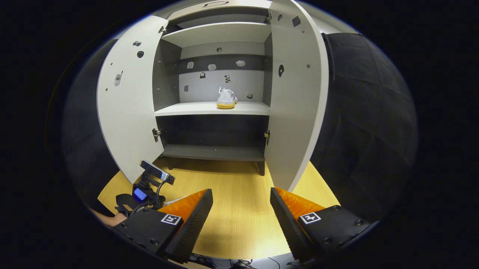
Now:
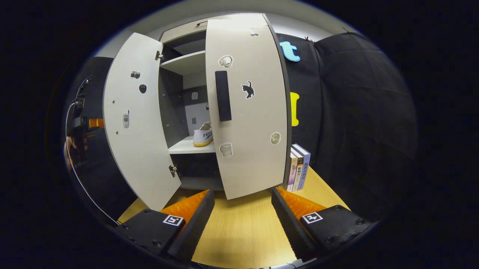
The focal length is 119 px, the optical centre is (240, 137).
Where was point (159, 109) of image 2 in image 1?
[152, 73]
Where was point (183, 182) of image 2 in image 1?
[166, 149]
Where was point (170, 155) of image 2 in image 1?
[156, 118]
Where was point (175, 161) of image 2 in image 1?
[160, 126]
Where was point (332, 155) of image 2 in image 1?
[325, 141]
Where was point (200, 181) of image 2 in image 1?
[183, 149]
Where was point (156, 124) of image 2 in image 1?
[147, 86]
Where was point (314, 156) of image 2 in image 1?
hidden
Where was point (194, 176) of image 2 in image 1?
[178, 143]
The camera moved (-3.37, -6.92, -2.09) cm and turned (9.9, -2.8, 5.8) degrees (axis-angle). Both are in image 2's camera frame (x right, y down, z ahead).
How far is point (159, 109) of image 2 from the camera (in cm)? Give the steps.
Same point in image 1: (152, 73)
Lens distortion: too large to triangulate
Depth: about 38.9 cm
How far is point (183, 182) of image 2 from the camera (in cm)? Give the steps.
Same point in image 1: (166, 149)
Lens distortion: too large to triangulate
Depth: about 49.7 cm
